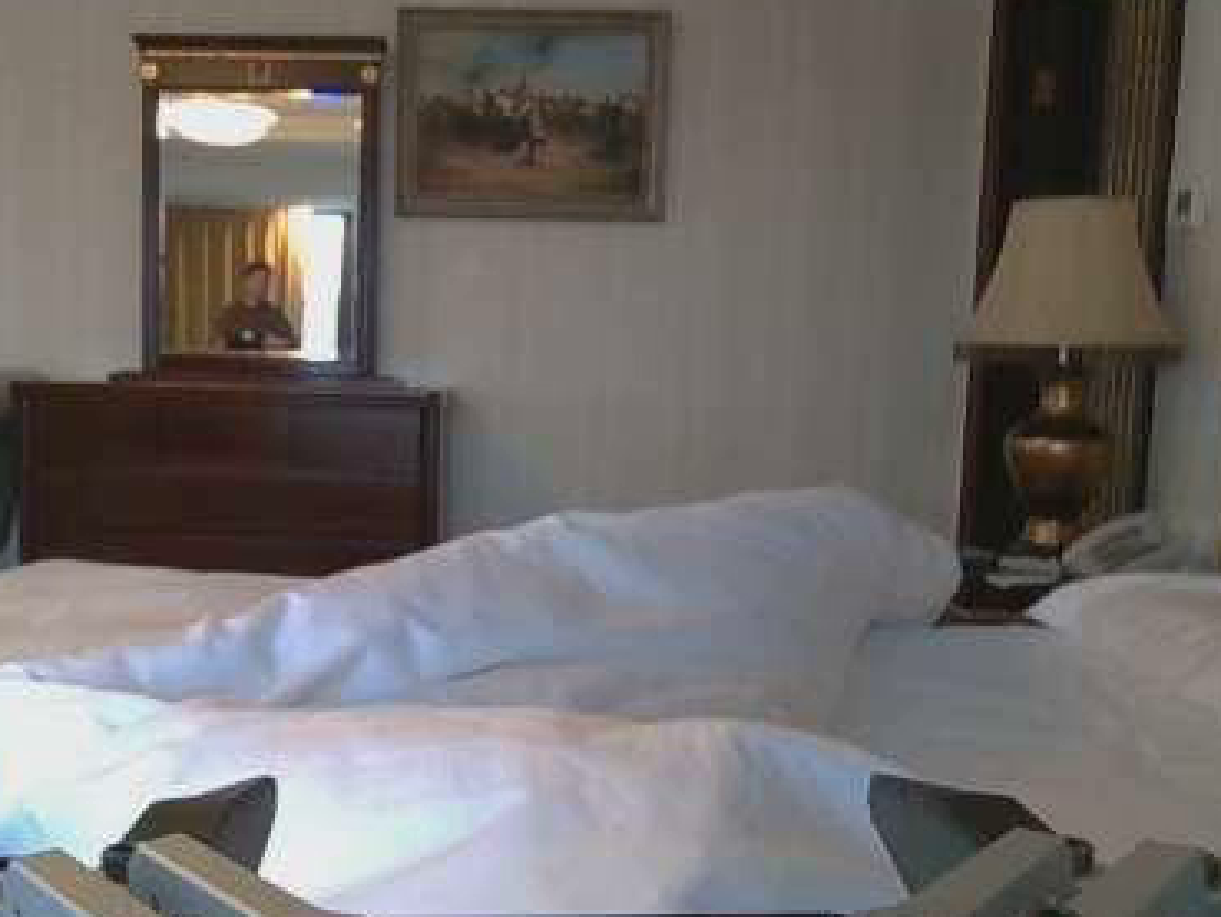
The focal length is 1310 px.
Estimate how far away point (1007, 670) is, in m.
1.696
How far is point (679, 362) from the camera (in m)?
3.715
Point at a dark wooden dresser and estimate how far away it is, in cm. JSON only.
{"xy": [186, 471], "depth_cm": 335.3}
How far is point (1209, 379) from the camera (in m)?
2.366
